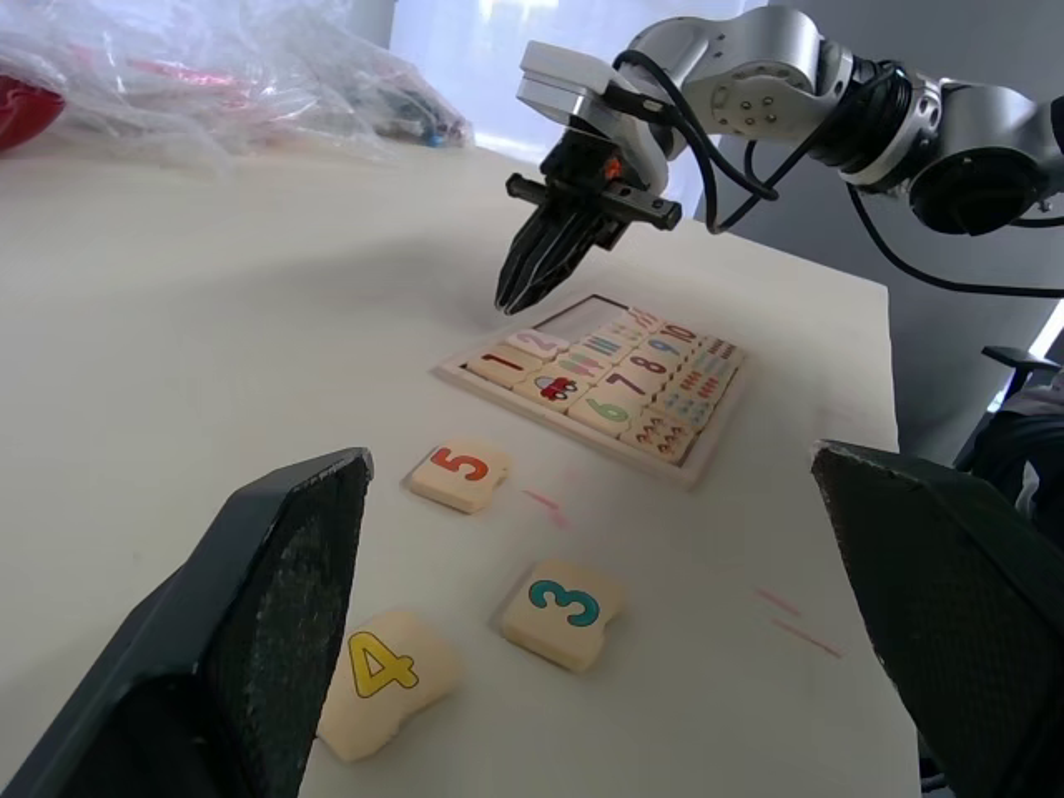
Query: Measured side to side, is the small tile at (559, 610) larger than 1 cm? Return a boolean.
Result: True
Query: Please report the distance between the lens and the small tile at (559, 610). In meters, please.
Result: Around 0.186 m.
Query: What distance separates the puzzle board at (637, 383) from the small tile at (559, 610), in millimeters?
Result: Around 172 mm.
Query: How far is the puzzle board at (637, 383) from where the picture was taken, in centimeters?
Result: Around 33.7 cm.
